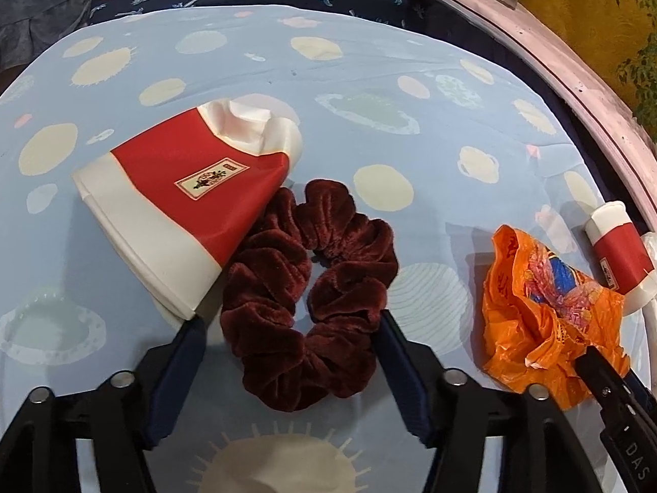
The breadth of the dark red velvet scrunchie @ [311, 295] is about 5.6 cm.
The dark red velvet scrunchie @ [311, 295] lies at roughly 12.0 cm from the camera.
